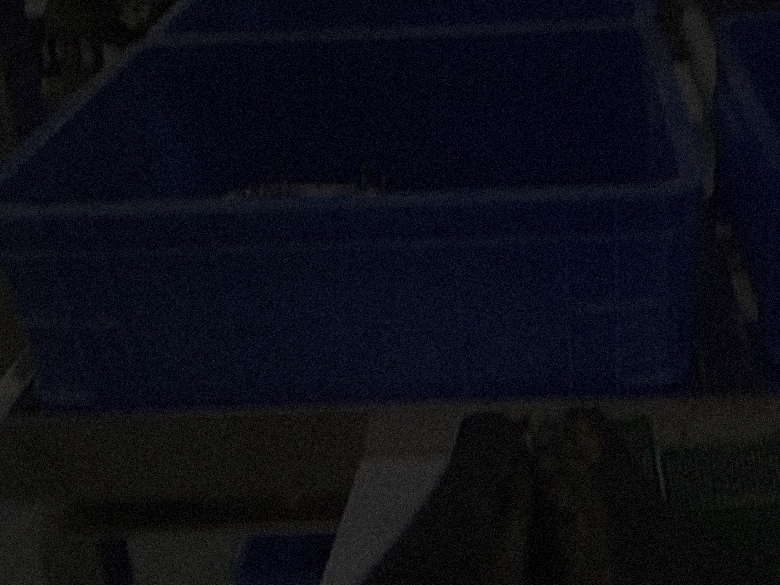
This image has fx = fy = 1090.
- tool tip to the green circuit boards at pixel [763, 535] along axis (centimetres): 27.7
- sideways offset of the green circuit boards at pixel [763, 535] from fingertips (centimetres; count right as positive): 9.9
